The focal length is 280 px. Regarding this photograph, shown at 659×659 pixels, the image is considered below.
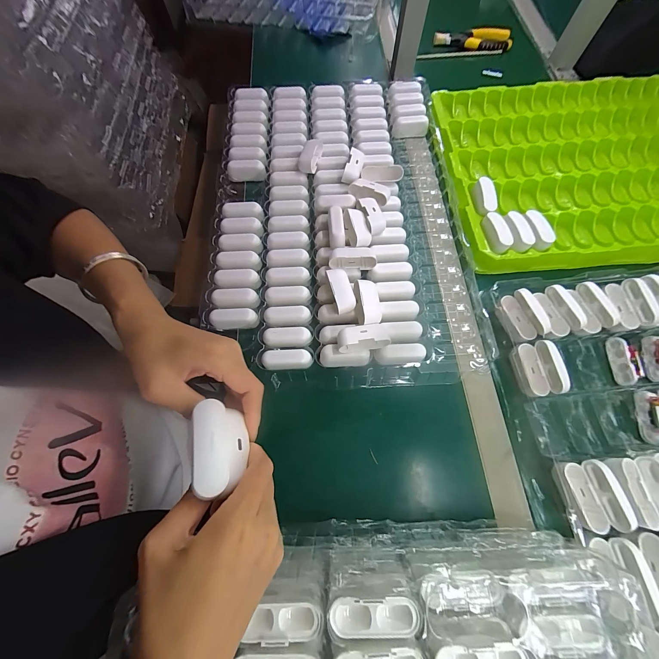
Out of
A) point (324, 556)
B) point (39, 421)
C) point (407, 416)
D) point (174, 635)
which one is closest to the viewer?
point (174, 635)

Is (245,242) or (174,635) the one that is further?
(245,242)

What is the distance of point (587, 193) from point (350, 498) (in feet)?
1.994

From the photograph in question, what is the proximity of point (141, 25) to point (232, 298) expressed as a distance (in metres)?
1.014

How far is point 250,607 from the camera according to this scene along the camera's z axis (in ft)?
0.544

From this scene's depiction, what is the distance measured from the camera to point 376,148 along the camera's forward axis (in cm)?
48.0

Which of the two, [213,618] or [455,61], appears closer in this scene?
[213,618]

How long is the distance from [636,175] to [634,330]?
0.955 ft

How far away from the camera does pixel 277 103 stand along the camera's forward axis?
1.703 ft

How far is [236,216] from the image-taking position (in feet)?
1.432

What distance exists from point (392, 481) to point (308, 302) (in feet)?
0.818

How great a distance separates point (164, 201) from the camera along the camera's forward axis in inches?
33.19

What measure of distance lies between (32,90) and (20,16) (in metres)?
0.110

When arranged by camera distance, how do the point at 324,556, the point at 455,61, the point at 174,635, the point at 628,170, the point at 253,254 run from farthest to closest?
the point at 455,61
the point at 628,170
the point at 253,254
the point at 324,556
the point at 174,635

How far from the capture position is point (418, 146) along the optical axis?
1.692ft

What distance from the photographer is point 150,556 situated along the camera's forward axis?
0.157 metres

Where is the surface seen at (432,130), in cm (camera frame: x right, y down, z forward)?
(18.7, -36.1, 50.6)

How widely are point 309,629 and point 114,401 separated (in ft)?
0.793

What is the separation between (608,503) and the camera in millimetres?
293

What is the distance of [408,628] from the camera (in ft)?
0.693

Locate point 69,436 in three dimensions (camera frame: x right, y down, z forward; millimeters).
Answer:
(-191, 79, 205)

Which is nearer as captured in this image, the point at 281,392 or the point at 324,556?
the point at 324,556

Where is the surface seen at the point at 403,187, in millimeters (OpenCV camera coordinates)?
(125, -240, 472)
